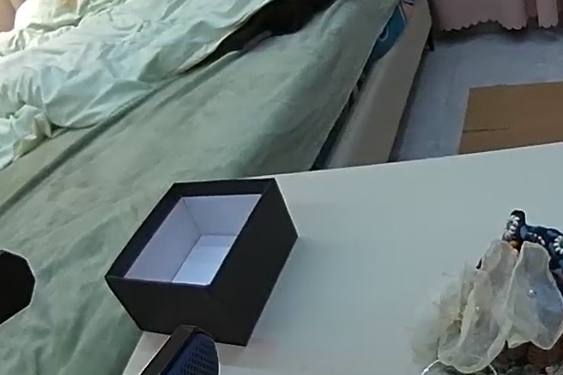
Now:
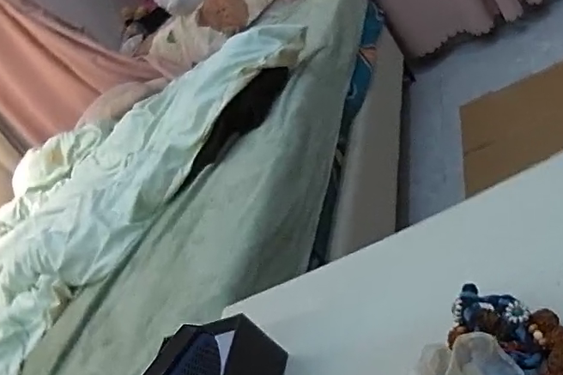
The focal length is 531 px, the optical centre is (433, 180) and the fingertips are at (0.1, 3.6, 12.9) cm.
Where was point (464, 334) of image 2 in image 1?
[522, 245]
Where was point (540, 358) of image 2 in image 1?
out of view
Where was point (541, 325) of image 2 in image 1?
out of view
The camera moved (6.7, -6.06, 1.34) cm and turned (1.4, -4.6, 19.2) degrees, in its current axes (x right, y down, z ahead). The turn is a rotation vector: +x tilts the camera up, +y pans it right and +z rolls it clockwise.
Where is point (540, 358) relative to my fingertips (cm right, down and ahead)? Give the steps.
Match in image 1: out of view, so can't triangulate
Depth by eye: about 27.6 cm
Right of the camera: about 5.9 cm
Down from the camera: about 9.8 cm
Offset = (right, down, depth) - fingertips = (5.9, 9.8, 27.6) - (0.1, 3.6, 12.9) = (5.8, 6.2, 14.7) cm
Would the fingertips close on that exact spot? no
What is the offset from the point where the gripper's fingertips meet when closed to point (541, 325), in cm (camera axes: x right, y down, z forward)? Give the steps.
Match in image 1: out of view, so can't triangulate
Depth by eye: about 29.6 cm
Right of the camera: about 6.2 cm
Down from the camera: about 8.5 cm
Offset = (right, down, depth) - fingertips = (6.2, 8.5, 29.6) - (0.1, 3.6, 12.9) = (6.1, 4.9, 16.7) cm
Would the fingertips close on that exact spot? no
